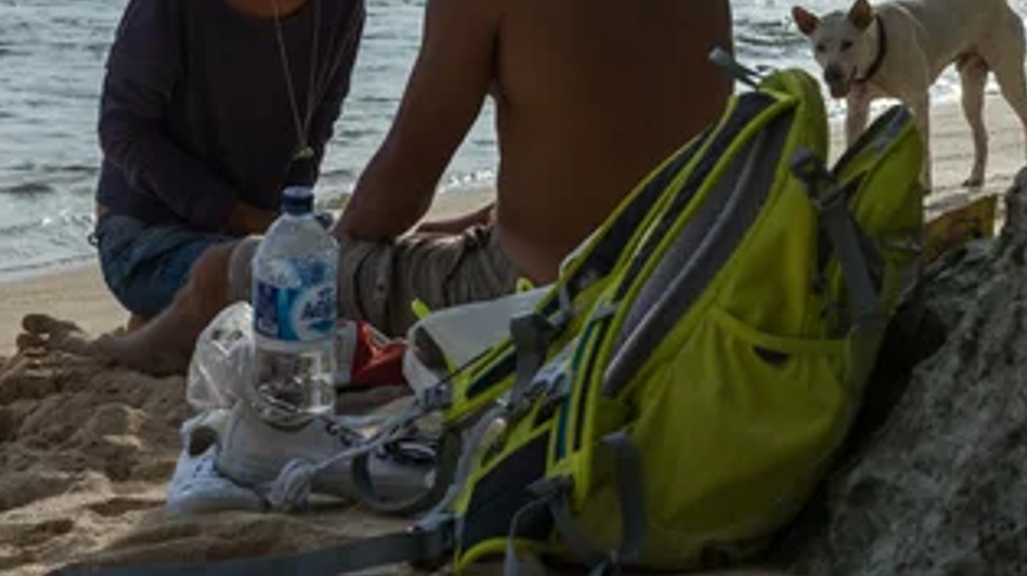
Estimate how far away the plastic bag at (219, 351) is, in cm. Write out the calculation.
Endpoints: (232, 303), (220, 410)
Physical span ≈ 20.7 cm
Span in the image = √((232 − 220)² + (410 − 303)²) = 108 px
Focal length ≈ 2210 px
Depth = focal length × physical span ÷ span in the image = 2210 × 20.7 ÷ 108 = 423.6 cm
